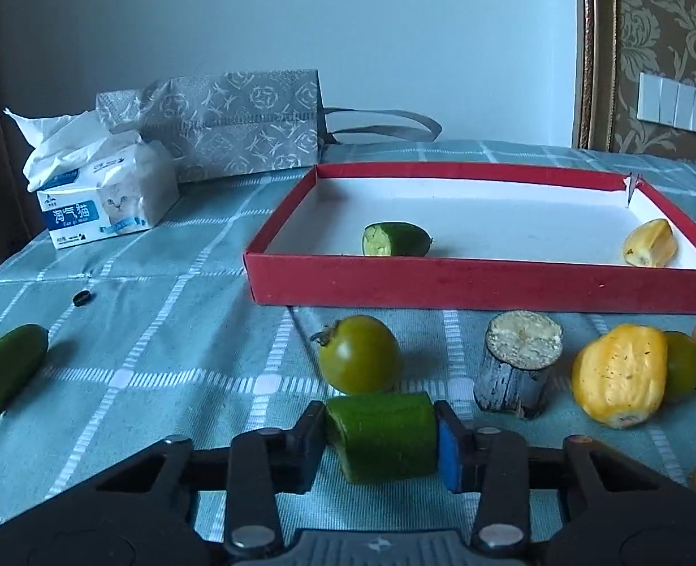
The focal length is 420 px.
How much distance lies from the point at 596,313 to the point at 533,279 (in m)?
0.051

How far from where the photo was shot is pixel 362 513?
0.437ft

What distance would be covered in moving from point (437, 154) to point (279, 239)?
0.312 meters

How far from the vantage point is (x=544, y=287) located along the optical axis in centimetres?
21.1

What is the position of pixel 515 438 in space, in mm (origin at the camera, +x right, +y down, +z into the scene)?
(39, 36, 88)

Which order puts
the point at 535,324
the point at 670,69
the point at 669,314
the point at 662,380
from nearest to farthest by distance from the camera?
the point at 662,380 → the point at 535,324 → the point at 669,314 → the point at 670,69

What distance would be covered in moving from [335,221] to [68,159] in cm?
28.7

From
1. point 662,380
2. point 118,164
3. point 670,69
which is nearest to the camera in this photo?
point 662,380

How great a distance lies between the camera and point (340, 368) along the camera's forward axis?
0.170m

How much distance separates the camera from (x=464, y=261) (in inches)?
8.33

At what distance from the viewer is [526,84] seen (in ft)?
2.192

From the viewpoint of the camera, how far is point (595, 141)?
0.620 m

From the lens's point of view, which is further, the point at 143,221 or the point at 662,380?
the point at 143,221

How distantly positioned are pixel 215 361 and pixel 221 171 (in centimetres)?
31.6

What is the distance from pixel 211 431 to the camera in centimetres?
17.1

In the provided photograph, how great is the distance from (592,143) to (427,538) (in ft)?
2.477

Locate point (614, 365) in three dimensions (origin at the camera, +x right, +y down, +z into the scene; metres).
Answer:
(0.109, 0.033, 0.146)

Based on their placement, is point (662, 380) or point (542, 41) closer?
point (662, 380)

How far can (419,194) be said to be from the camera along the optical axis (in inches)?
15.02

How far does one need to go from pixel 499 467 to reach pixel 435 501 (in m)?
0.071

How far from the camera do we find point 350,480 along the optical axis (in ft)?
0.428

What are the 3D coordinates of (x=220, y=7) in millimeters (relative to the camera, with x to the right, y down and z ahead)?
(-243, -512, 639)

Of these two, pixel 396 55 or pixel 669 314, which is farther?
pixel 396 55
